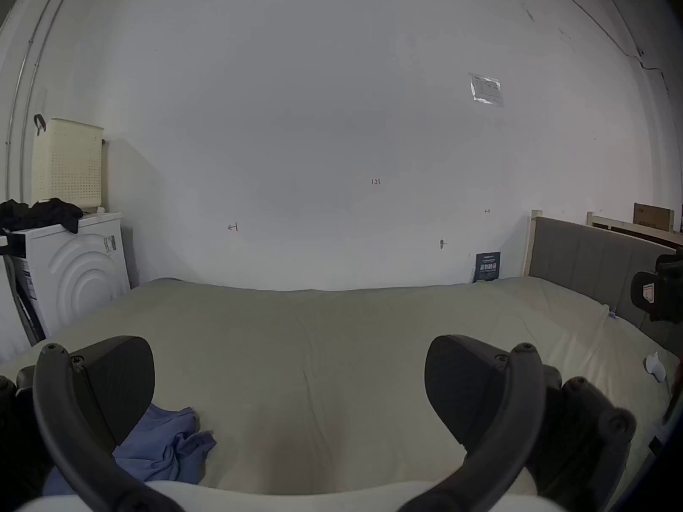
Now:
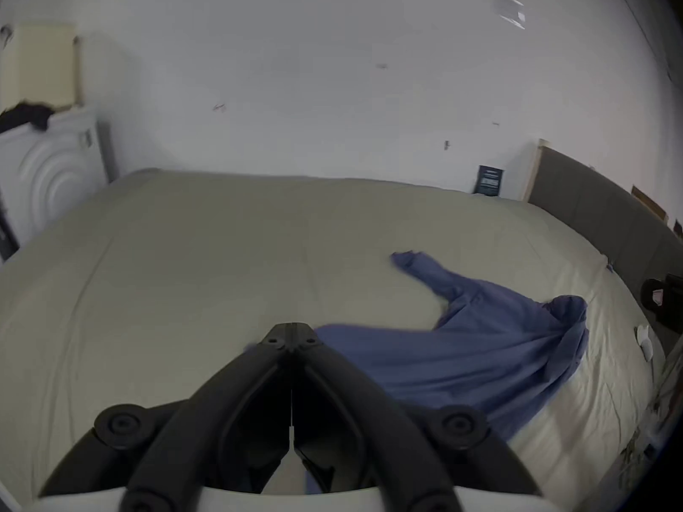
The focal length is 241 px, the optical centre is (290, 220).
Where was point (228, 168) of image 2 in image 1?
[242, 283]
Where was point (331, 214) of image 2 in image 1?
[333, 330]
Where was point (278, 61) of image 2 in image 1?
[282, 186]
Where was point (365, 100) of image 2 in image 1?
[362, 216]
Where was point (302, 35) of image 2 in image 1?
[302, 160]
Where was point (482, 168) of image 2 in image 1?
[479, 256]
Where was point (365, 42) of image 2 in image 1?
[358, 161]
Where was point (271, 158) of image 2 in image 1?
[280, 274]
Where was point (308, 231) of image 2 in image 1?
[312, 350]
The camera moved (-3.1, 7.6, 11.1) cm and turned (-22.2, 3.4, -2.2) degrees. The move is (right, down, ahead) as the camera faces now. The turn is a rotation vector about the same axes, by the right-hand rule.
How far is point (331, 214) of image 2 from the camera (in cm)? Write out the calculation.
Match in image 1: (333, 330)
Lens distortion: too large to triangulate
Depth by eye: about 66.3 cm
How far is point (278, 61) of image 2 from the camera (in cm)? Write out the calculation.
Match in image 1: (282, 186)
Lens distortion: too large to triangulate
Depth by eye: about 78.9 cm
